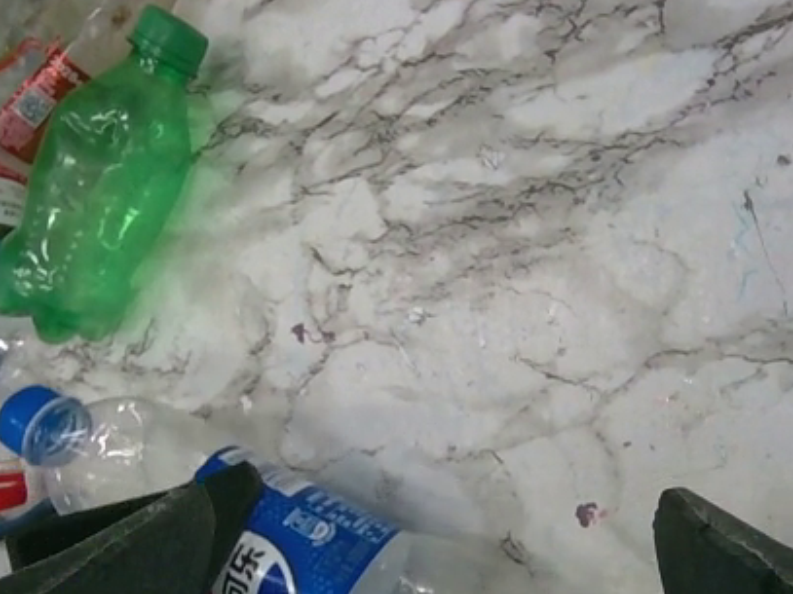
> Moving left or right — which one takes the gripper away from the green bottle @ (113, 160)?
right
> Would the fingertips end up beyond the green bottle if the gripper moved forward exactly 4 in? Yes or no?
no
